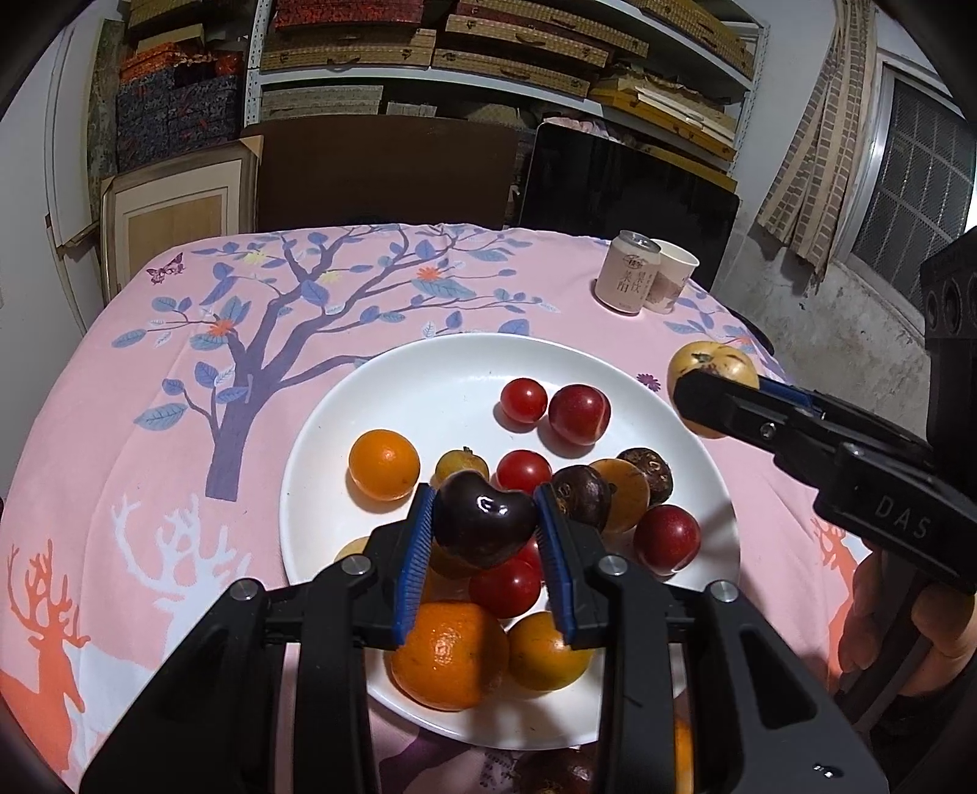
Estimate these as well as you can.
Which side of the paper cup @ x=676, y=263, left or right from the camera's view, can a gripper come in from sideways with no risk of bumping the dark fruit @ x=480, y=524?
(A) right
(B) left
A
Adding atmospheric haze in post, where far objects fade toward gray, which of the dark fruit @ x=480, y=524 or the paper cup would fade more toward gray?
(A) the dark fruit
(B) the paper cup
B
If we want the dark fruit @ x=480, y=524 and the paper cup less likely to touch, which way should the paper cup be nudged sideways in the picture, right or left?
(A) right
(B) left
A
